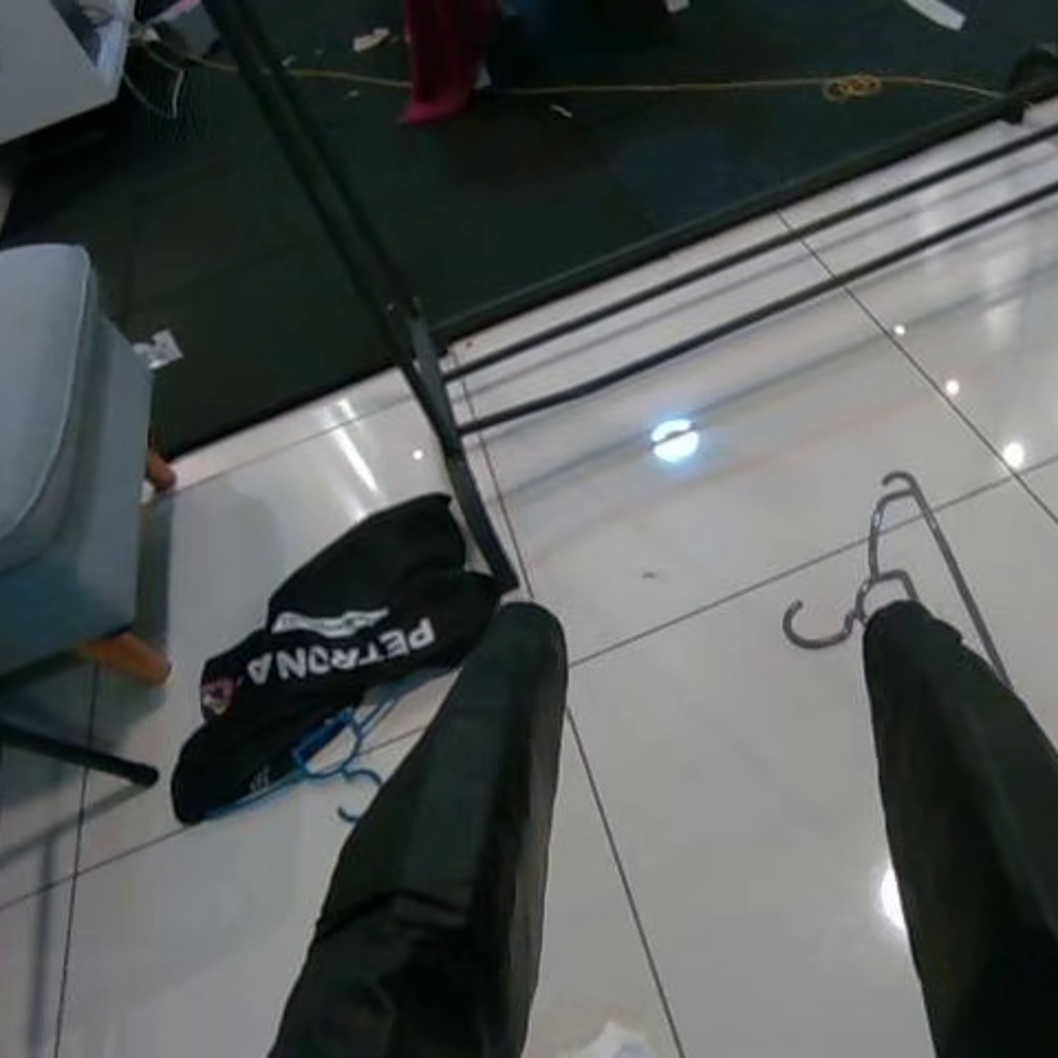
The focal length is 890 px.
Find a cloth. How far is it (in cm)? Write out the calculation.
Location: (386, 607)
Opposite edges: (195, 734), (464, 557)
Size in the image = √((464 - 195)² + (734 - 557)²) = 322 px
True size ≈ 34.2 cm
Depth = focal length × true size / size in the image = 890 × 34.2 / 322 = 94.5 cm
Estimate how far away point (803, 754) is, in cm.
81.6
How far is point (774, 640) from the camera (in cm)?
89.1
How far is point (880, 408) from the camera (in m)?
1.04
